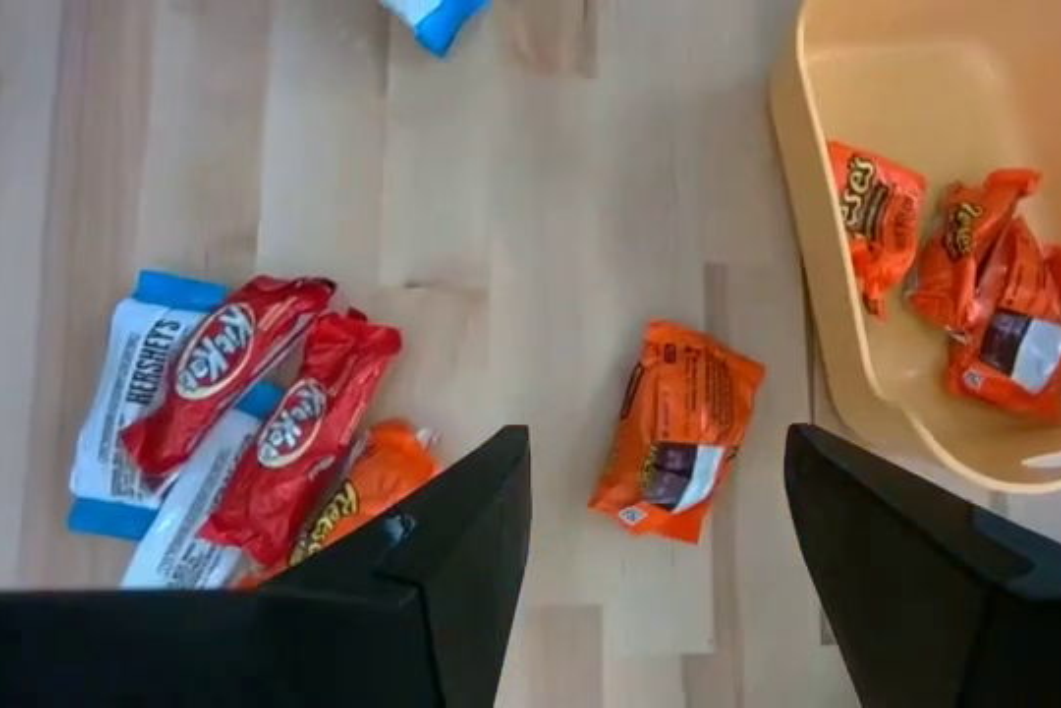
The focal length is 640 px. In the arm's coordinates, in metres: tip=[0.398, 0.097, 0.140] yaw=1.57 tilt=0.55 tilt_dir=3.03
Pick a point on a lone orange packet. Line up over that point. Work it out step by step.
Lone orange packet: at (674, 427)
Going straight down, the gripper lands at: (619, 464)
Gap right in the picture ~ 0.020 m
Gap up in the picture ~ 0.014 m
Picture right, in the arm's axes = (cos(yaw), sin(yaw)) = (cos(1.57), sin(1.57)) = (0.001, 1.000)
Picture up, in the arm's axes = (-sin(yaw), cos(yaw)) = (-1.000, 0.001)
Move = gap right * picture right + gap up * picture up = 0.020 * (0.001, 1.000) + 0.014 * (-1.000, 0.001) = (-0.014, 0.020) m
Goal = tip + move = (0.398, 0.097) + (-0.014, 0.020) = (0.384, 0.117) m
Length of the move = sqrt((-0.014)**2 + 0.020**2) = 0.024 m
Lined up already (within 0.02 m)? 0.024 >= 0.02, so no
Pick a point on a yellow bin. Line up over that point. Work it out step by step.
Yellow bin: at (1012, 118)
Going straight down, the gripper lands at: (619, 464)
Gap right in the picture ~ 0.182 m
Gap up in the picture ~ 0.156 m
Picture right, in the arm's axes = (cos(yaw), sin(yaw)) = (cos(1.57), sin(1.57)) = (0.001, 1.000)
Picture up, in the arm's axes = (-sin(yaw), cos(yaw)) = (-1.000, 0.001)
Move = gap right * picture right + gap up * picture up = 0.182 * (0.001, 1.000) + 0.156 * (-1.000, 0.001) = (-0.156, 0.182) m
Goal = tip + move = (0.398, 0.097) + (-0.156, 0.182) = (0.242, 0.279) m
Length of the move = sqrt((-0.156)**2 + 0.182**2) = 0.240 m
Lined up already (within 0.02 m)? 0.240 >= 0.02, so no
